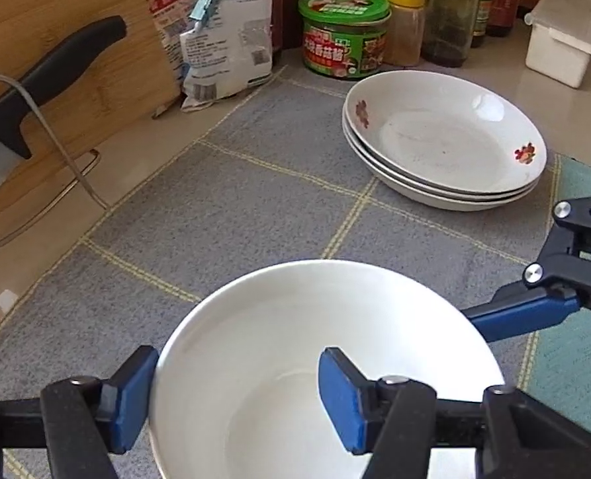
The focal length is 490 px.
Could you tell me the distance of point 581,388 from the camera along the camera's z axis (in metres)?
0.28

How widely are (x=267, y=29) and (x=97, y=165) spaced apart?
0.22 metres

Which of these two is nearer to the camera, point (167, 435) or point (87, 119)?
point (167, 435)

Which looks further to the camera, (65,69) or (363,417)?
(65,69)

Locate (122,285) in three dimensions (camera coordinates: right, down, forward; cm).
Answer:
(-11.6, 3.1, 31.8)

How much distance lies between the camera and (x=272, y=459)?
6.17 inches

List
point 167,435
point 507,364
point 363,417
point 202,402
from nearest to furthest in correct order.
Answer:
1. point 363,417
2. point 167,435
3. point 202,402
4. point 507,364

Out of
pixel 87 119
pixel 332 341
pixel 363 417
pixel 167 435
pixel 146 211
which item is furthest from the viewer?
pixel 146 211

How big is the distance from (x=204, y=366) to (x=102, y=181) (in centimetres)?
28.3

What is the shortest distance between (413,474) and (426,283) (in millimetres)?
280

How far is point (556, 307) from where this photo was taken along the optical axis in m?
0.15

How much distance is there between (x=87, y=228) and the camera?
351mm

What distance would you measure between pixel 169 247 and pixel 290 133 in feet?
0.56

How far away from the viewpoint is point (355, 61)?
51.9cm

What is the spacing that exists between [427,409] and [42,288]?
0.29m

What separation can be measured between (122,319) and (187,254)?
0.07 m

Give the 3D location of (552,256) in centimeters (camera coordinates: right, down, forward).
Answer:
(9.0, 0.6, 15.5)

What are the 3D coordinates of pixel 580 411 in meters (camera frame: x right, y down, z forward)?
(0.185, 0.108, 0.265)

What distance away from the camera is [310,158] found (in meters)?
0.43

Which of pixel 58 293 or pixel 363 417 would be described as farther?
pixel 58 293

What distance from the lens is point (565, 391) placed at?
276mm

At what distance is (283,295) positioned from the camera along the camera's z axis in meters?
0.18

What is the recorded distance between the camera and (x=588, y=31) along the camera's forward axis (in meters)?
0.57
